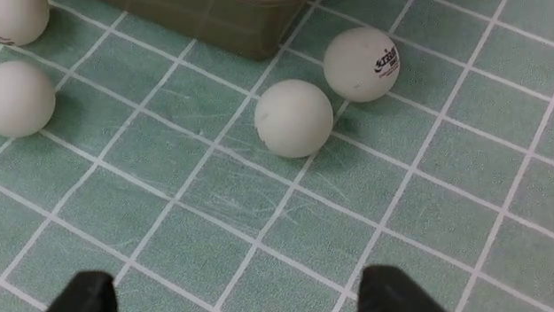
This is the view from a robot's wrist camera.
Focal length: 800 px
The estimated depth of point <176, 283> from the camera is 38cm.
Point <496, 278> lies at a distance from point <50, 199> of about 22cm.
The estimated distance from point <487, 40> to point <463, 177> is 10cm.
